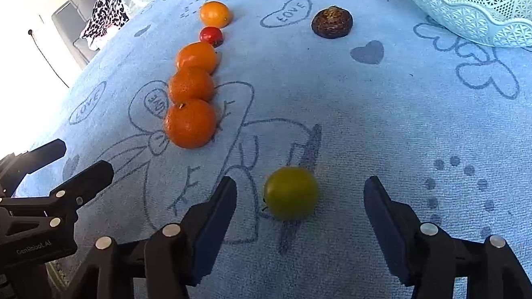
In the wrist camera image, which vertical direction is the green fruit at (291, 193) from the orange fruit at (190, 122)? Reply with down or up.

Down.

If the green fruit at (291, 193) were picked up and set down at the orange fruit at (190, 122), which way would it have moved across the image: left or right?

Left.

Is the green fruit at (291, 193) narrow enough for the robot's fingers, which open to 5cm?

Yes.

